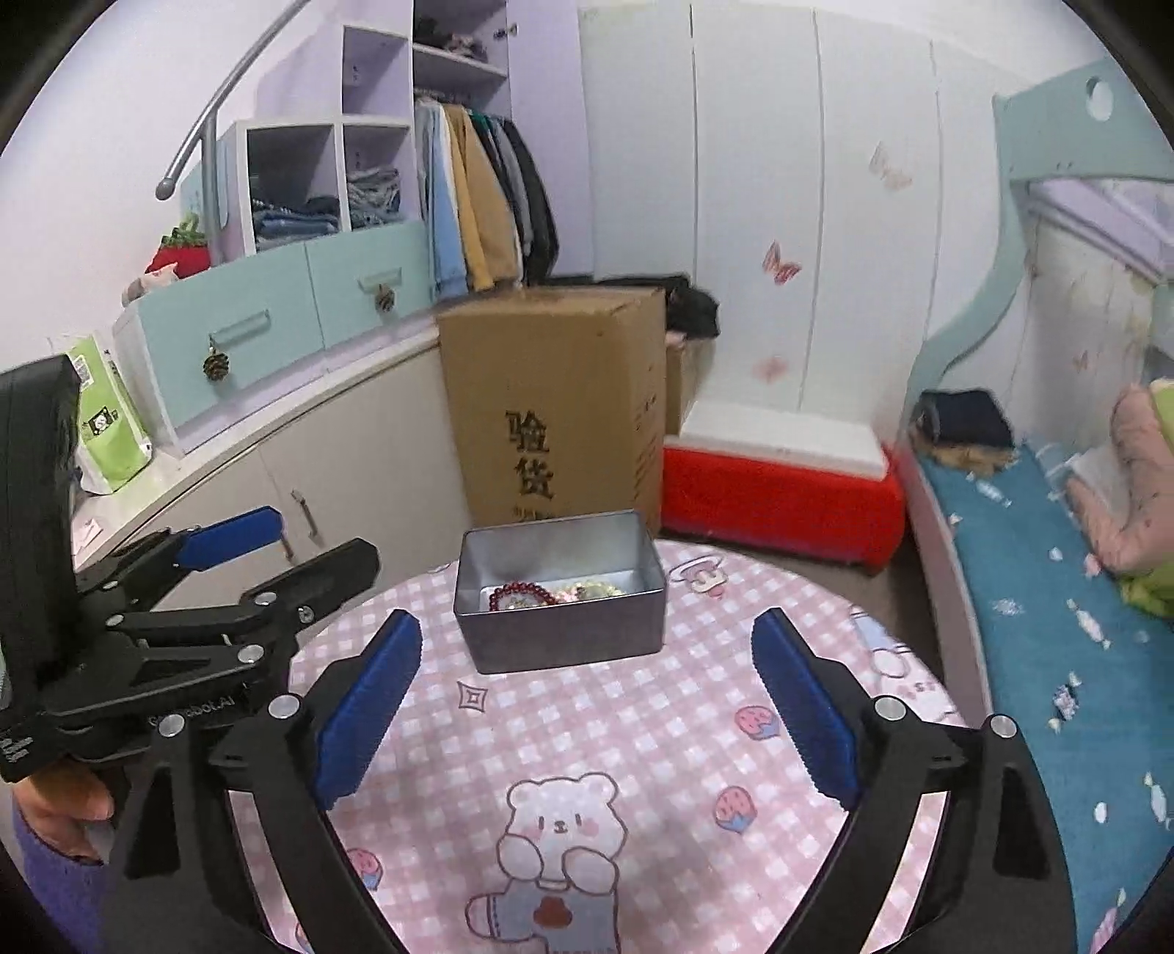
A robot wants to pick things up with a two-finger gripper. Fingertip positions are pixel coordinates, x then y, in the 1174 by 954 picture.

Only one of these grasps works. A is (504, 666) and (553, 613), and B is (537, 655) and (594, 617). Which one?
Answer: A

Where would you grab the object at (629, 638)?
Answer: [[624, 578], [679, 573]]

